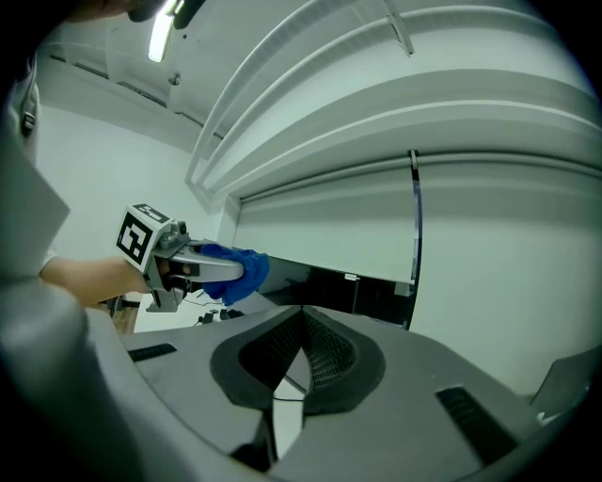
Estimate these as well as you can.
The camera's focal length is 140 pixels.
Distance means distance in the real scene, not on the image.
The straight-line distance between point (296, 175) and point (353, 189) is 18.1 inches.
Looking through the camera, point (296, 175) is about 40.7 inches away.
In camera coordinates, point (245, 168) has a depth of 53.6 inches.
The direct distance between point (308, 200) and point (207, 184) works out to 77.6 inches.
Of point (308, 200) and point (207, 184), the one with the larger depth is point (207, 184).
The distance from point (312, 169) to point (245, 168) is 33.4 inches.
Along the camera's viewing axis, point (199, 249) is 8.3 inches out.
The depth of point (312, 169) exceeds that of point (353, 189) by 5.3 inches.
